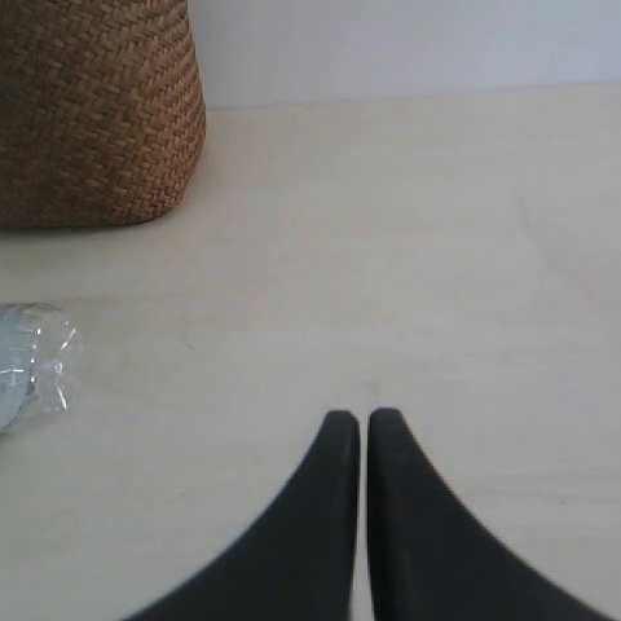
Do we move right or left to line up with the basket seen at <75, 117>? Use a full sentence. In the photo, the basket seen at <75, 117> is found to the left of the gripper.
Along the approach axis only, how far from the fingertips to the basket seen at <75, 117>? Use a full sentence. The forward distance from the fingertips along the tool axis to the basket seen at <75, 117> is 12.9 inches.
